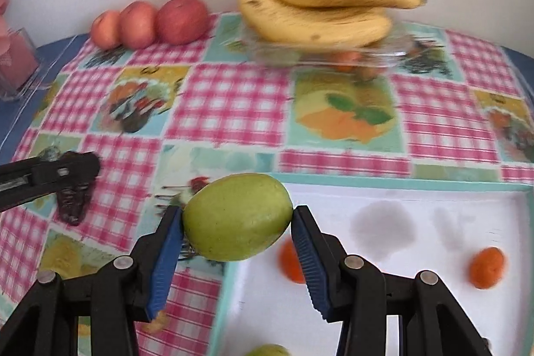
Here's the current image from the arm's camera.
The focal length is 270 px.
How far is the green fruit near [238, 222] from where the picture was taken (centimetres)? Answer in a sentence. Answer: In this image, the depth of the green fruit near [238, 222] is roughly 10.4 cm.
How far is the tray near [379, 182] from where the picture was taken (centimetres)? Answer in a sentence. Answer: In this image, the depth of the tray near [379, 182] is roughly 18.2 cm.
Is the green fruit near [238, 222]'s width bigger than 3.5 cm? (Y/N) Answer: Y.
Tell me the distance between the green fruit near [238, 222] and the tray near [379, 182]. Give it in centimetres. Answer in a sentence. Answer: The direct distance between the green fruit near [238, 222] and the tray near [379, 182] works out to 13.4 cm.
